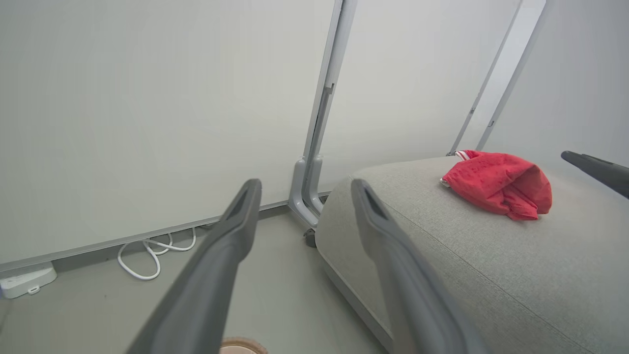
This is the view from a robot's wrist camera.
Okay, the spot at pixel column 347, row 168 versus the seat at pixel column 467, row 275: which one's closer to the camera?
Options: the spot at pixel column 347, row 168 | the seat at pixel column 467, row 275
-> the seat at pixel column 467, row 275
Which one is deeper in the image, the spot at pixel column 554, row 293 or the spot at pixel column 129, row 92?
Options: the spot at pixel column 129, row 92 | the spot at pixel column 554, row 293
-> the spot at pixel column 129, row 92
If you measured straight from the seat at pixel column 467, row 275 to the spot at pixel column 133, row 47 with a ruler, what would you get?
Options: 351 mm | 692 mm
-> 692 mm
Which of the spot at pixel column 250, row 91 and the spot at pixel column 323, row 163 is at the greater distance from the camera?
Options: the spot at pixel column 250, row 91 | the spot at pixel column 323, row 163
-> the spot at pixel column 323, row 163
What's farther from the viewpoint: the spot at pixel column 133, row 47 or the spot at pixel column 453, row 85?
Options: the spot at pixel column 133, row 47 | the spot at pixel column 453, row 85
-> the spot at pixel column 453, row 85
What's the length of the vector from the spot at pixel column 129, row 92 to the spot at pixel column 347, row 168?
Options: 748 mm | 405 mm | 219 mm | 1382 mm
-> 748 mm
